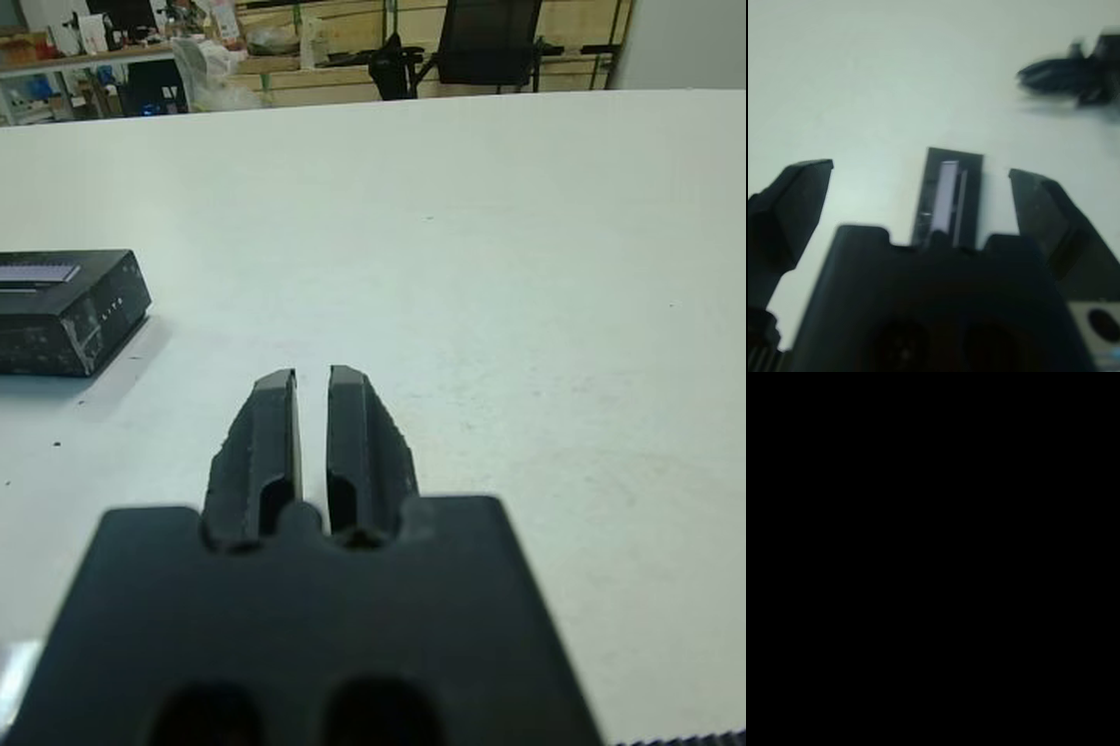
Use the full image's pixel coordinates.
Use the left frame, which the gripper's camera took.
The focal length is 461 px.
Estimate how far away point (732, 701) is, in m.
0.081
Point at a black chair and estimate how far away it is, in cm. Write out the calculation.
Location: (483, 33)
Endpoints: (377, 52), (546, 43)
Span in pixels = sqrt((546 - 377)^2 + (52 - 43)^2) = 169 px
True span ≈ 70.2 cm
Depth = focal length * true span / span in pixels = 461 * 70.2 / 169 = 191.5 cm
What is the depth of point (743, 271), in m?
0.196
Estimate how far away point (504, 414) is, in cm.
14.2
